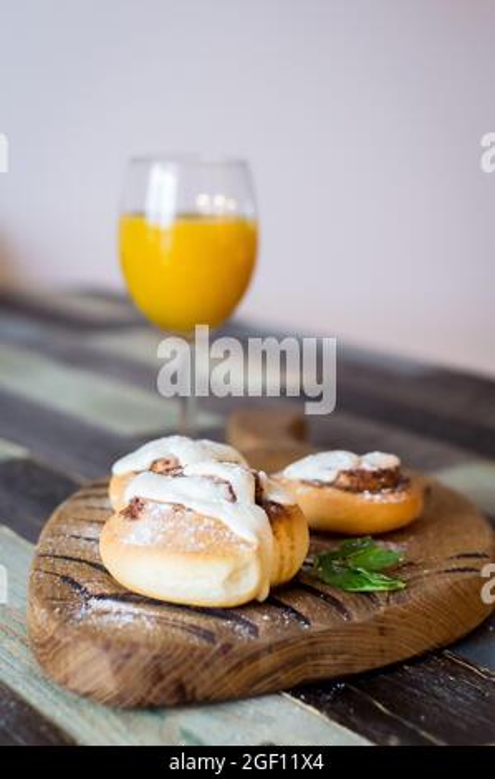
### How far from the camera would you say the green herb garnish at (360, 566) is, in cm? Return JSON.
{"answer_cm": 74.2}

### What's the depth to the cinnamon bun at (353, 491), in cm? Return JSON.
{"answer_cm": 79.3}

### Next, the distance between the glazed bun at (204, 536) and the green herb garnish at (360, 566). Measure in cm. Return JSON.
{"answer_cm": 8.7}

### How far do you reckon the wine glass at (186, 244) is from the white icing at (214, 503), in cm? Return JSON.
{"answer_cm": 36.2}

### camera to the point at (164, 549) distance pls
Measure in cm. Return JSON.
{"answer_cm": 68.9}

